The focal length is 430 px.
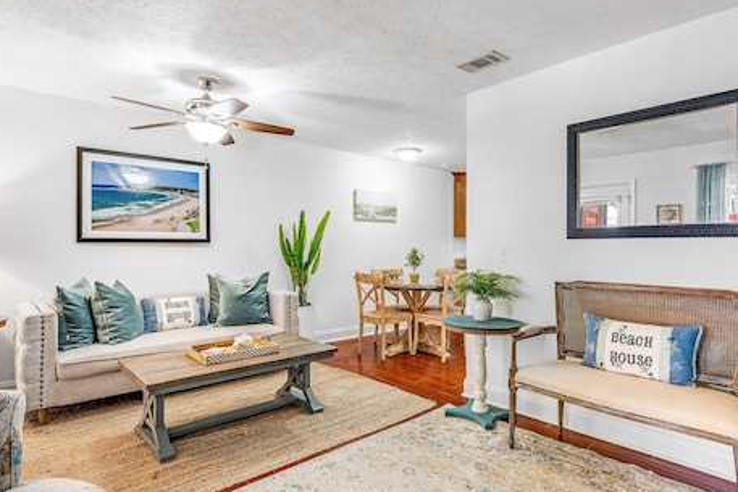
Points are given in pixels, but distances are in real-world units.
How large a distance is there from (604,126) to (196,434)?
3.24 meters

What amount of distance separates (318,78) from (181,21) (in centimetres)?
106

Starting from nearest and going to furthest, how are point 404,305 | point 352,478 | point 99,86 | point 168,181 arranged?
point 352,478, point 99,86, point 168,181, point 404,305

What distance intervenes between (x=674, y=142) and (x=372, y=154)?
12.7 ft

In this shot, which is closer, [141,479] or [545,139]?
[141,479]

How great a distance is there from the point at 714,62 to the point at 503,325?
188 centimetres

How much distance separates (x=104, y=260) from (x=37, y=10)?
2194 mm

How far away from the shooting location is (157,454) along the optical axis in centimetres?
245

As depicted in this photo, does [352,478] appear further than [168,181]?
No

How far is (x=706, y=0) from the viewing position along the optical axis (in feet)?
7.17

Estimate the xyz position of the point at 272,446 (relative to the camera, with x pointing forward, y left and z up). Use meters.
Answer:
(2.60, 0.58, -1.20)

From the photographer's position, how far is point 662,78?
2.51 metres

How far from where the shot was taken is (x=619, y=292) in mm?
2590

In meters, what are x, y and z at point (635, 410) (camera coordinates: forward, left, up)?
(2.04, -1.27, -0.79)

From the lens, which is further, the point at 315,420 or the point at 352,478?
the point at 315,420

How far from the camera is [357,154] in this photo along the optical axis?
5826 millimetres

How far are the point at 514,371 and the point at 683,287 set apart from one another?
3.41 feet

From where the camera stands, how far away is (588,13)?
233cm

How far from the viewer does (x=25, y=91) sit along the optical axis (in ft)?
11.7

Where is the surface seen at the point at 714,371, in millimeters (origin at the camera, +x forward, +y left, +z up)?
(2202, -1790, -652)

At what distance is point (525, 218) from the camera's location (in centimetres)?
312

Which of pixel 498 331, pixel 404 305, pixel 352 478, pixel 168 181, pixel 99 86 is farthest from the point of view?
pixel 404 305

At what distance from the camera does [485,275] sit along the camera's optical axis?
10.5 ft
